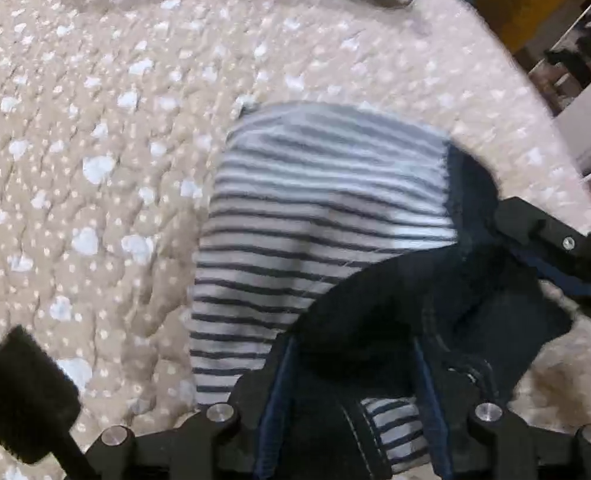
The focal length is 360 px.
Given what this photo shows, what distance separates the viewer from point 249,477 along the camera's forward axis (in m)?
0.063

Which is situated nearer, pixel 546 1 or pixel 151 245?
pixel 151 245

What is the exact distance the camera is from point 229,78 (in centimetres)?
22.2

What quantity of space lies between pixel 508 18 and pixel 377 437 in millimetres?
2946

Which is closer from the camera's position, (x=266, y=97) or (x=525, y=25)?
(x=266, y=97)

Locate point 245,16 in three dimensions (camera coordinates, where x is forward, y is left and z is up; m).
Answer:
(0.269, 0.050, 0.190)

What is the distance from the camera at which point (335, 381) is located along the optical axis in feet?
0.384

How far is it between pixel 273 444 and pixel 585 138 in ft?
5.738

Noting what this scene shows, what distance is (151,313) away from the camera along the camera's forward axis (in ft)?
0.461

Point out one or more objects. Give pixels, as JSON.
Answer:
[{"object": "pants", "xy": [311, 204]}, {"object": "beige dotted bed quilt", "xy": [32, 156]}]

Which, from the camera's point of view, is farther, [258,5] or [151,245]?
[258,5]

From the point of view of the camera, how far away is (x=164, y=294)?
14.6 centimetres

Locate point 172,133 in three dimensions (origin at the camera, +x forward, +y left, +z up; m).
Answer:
(0.187, 0.069, 0.058)

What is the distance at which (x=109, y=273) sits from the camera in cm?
14.2

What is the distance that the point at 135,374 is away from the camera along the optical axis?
5.00 inches

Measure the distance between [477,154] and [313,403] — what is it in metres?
0.237

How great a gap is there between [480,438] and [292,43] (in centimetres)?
29.2

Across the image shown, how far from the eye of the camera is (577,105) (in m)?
1.210
